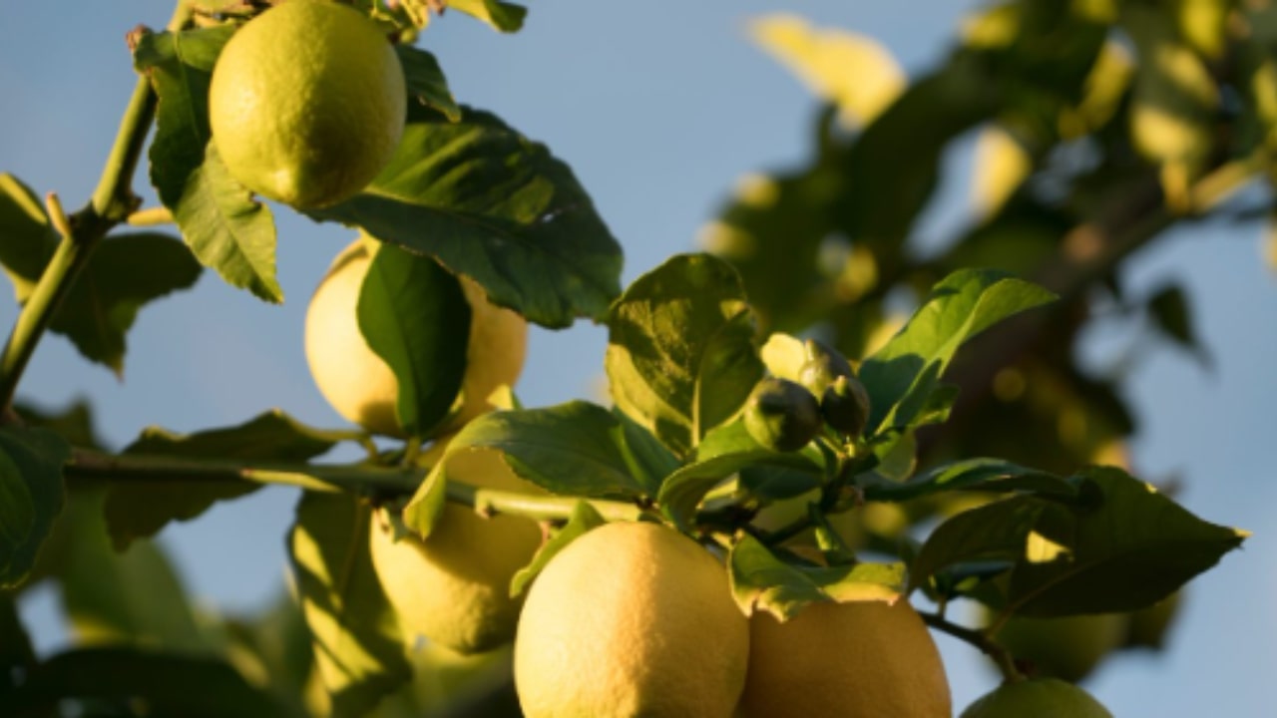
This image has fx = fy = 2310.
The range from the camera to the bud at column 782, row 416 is 58 cm.
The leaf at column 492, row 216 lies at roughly 68 cm from the camera.
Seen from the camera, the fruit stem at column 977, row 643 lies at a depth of 66 cm.
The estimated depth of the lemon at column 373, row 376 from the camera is 71 cm.
